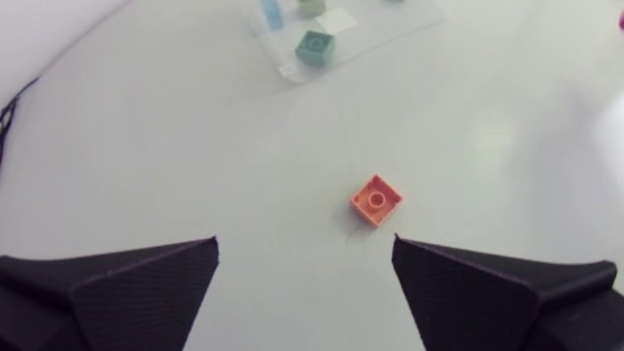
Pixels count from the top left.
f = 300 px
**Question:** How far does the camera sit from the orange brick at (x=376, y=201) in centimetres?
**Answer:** Roughly 24.2 cm.

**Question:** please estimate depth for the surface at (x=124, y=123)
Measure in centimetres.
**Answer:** Maybe 32.6 cm.

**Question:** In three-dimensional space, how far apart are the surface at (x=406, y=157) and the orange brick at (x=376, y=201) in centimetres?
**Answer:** Estimated: 5.4 cm.

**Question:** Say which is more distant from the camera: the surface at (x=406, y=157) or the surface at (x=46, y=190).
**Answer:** That's the surface at (x=46, y=190).

